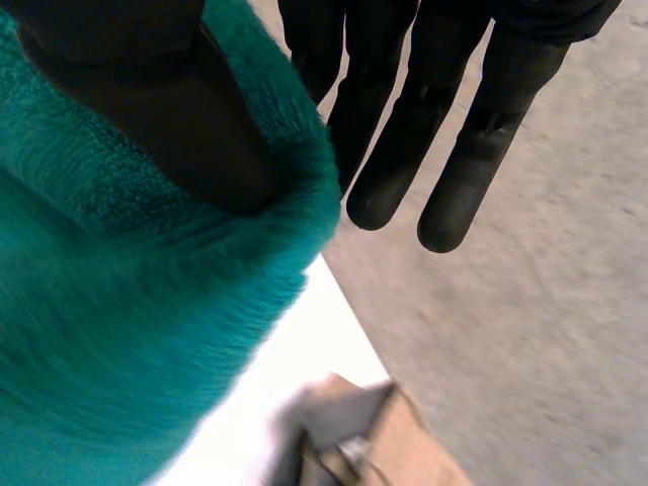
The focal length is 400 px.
1. Where along the depth axis is the spot at pixel [644, 163], counting from the camera?
A) 364 millimetres
B) 545 millimetres
C) 815 millimetres
B) 545 millimetres
2. Could you check if the spot at pixel [438, 314] is closer to the camera than 1300 millimetres?
A) Yes
B) No
A) Yes
3. Guess how far the spot at pixel [543, 384] is from the lens.
A) 65 millimetres
B) 295 millimetres
C) 138 millimetres
D) 627 millimetres
D) 627 millimetres
4. Give me the depth of the spot at pixel [442, 166].
A) 362 millimetres
B) 641 millimetres
C) 205 millimetres
B) 641 millimetres
5. how far away is the spot at pixel [602, 89] from the camera in this shot
A) 552 millimetres
B) 973 millimetres
A) 552 millimetres
6. Tell me how far into the scene the spot at pixel [645, 119] sits, measured from the camera.
A) 918 millimetres
B) 538 millimetres
B) 538 millimetres
7. Please estimate how far the spot at pixel [442, 166] lies from the spot at pixel [438, 314].
A) 488 millimetres
B) 246 millimetres
C) 124 millimetres
B) 246 millimetres
